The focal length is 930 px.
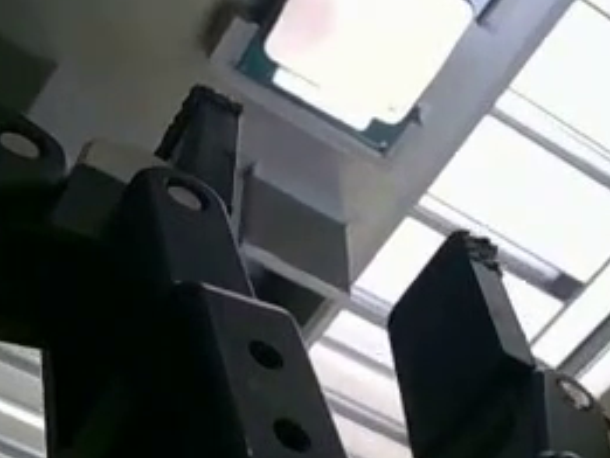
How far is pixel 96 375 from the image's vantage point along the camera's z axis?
0.324ft

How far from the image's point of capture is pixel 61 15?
24.1cm

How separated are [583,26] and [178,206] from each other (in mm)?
179

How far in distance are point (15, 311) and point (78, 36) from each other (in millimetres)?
157

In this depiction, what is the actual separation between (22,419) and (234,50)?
0.534 feet

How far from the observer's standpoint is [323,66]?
9.21 inches

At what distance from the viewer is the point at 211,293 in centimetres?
9.1

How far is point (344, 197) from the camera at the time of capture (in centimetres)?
26.9

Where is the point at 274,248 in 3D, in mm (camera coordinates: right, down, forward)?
(-8, 5, 239)

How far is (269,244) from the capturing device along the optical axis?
239 millimetres

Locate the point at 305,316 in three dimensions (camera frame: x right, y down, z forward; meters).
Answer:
(0.000, 0.024, 0.252)

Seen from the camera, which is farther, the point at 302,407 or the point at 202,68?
the point at 202,68

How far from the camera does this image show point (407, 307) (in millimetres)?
156

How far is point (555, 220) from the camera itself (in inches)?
11.17

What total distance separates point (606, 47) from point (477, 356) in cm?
15.2

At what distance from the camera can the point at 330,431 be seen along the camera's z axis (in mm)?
82

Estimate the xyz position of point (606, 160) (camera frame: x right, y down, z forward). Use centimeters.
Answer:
(9.0, -2.0, 27.5)

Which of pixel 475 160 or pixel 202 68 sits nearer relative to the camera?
pixel 202 68

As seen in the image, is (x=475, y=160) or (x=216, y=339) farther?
(x=475, y=160)

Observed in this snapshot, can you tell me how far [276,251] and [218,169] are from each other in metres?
0.111

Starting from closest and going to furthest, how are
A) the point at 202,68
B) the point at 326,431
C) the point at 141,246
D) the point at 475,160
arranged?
the point at 326,431, the point at 141,246, the point at 202,68, the point at 475,160

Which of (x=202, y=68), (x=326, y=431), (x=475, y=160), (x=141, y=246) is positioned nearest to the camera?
(x=326, y=431)
